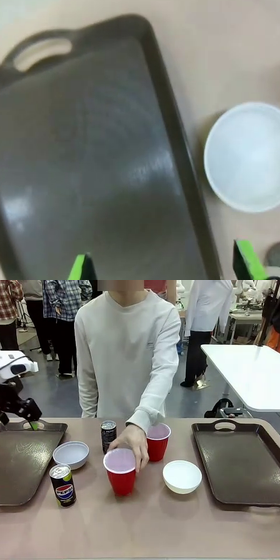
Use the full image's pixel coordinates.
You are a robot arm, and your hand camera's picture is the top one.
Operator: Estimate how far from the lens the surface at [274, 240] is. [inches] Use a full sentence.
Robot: The z-distance from the camera to the surface at [274, 240] is 11.4 in.
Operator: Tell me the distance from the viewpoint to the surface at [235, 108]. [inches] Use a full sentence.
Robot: The surface at [235, 108] has a depth from the camera of 11.2 in.
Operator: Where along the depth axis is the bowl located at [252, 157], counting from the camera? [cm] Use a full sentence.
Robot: Seen from the camera, the bowl located at [252, 157] lies at a depth of 29.5 cm.
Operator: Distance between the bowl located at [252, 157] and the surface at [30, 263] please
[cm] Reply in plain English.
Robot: Straight-line distance, the bowl located at [252, 157] to the surface at [30, 263]: 31.9 cm.
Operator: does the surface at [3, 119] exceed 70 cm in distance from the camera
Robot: No.
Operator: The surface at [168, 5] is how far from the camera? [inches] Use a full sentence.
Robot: The estimated depth of the surface at [168, 5] from the camera is 11.9 in.
